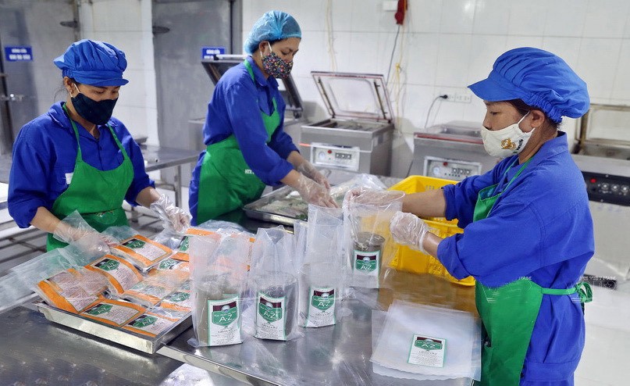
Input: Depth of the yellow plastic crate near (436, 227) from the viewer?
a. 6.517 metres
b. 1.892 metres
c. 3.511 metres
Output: b
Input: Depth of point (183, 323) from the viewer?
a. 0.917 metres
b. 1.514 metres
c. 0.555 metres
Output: b
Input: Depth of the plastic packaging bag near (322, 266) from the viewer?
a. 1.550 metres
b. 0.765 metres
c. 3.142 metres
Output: a
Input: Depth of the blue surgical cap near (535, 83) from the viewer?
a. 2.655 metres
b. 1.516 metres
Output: b
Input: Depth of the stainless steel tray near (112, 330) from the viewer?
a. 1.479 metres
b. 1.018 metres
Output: a
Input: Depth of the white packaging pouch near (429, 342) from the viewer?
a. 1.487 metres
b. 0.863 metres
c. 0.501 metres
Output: a
